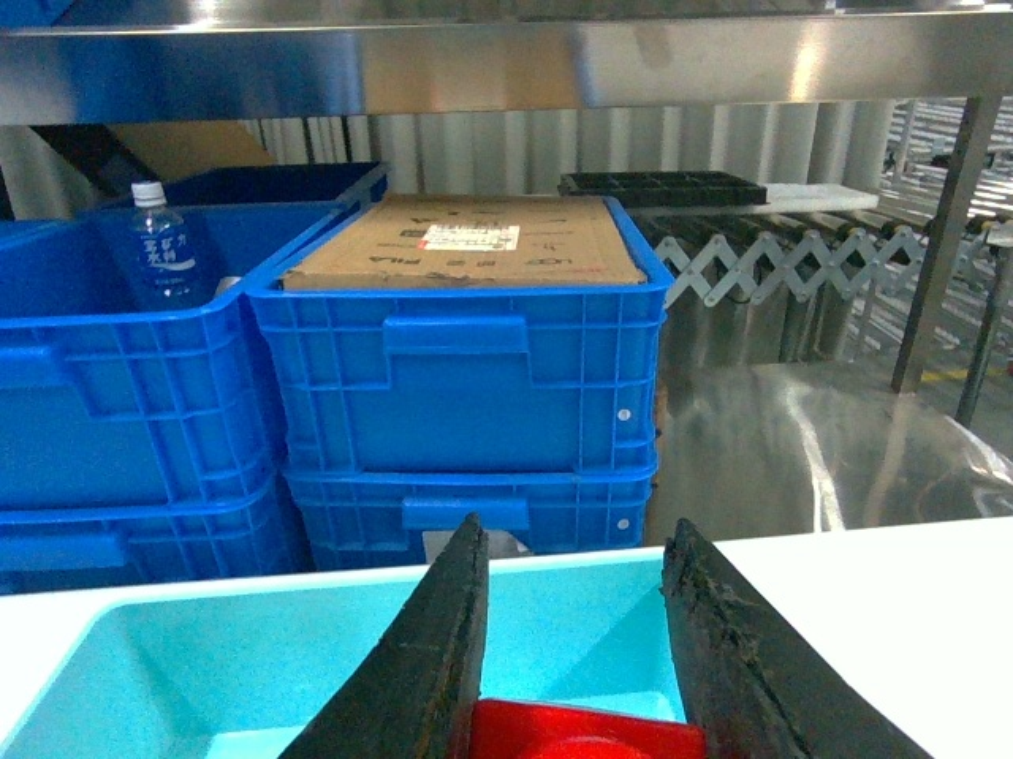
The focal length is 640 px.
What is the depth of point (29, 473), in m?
0.48
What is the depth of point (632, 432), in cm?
51.3
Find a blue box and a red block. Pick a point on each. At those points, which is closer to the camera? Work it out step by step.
Blue box: at (504, 378), depth ≈ 48.8 cm
Red block: at (508, 728), depth ≈ 7.8 cm
Comparison: 7.8 < 48.8
Answer: red block
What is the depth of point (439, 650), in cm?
7.1
